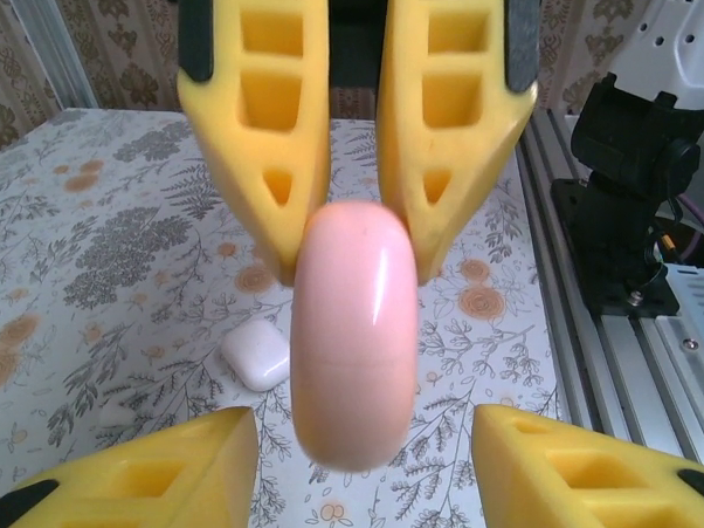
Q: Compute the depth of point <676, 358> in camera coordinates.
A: Somewhere near 33.8 cm.
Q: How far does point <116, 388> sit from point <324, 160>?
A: Looks like 32.9 cm.
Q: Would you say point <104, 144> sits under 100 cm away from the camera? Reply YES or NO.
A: YES
